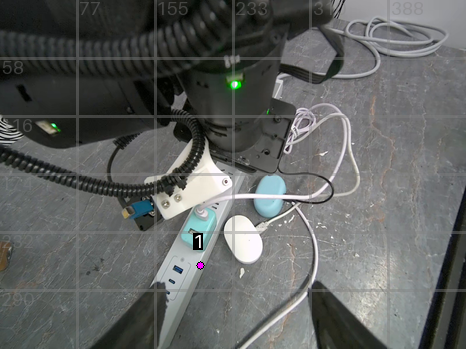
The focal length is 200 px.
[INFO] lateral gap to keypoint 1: Left by 0.044 m
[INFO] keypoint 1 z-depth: 0.243 m
